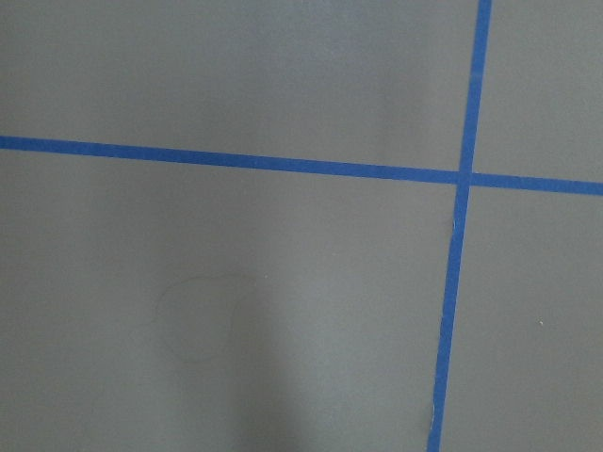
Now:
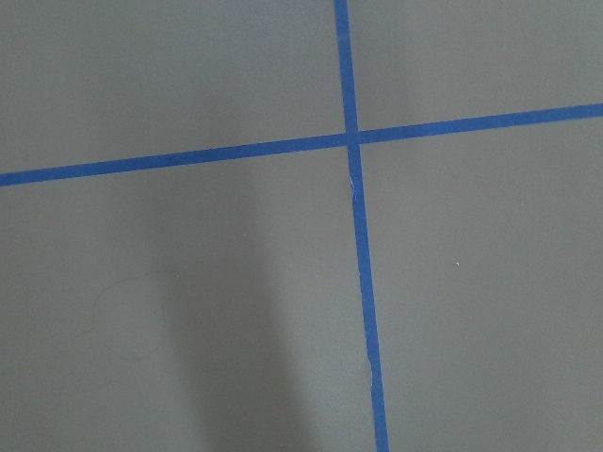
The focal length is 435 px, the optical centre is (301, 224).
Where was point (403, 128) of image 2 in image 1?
[516, 178]
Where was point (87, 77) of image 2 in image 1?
[204, 60]
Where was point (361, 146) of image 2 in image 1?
[471, 187]
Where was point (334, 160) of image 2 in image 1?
[441, 196]
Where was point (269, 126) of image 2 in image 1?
[383, 149]
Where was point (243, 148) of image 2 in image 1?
[351, 166]
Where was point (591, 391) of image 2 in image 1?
out of view
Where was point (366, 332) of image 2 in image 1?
[436, 375]
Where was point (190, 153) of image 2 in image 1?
[296, 160]
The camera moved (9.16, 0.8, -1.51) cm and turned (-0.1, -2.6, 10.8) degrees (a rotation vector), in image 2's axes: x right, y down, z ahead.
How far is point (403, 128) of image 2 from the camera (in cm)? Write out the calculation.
In image 1: (516, 178)
Lens distortion: small
Corrected for the turn = (516, 178) rotated by (0.1, 2.6, -10.8) degrees = (528, 134)
Shift in x = 528 - 403 = 125 px
Pixels from centre = 528 - 301 = 227 px
Depth = (focal length * move right - pixels from centre * move ahead) / shift = (435 * 9.16 - 227 * (-1.51)) / 125 = (3984.6 - (-342.77)) / 125 = 4327.37 / 125 = 34.6 cm
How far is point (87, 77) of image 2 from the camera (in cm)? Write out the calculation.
In image 1: (204, 60)
Lens distortion: small
Corrected for the turn = (204, 60) rotated by (0.1, 2.6, -10.8) degrees = (196, 80)
Shift in x = 196 - 87 = 109 px
Pixels from centre = 196 - 301 = -105 px
Depth = (focal length * move right - pixels from centre * move ahead) / shift = (435 * 9.16 - (-105) * (-1.51)) / 109 = (3984.6 - 158.55) / 109 = 3826.05 / 109 = 35.1 cm
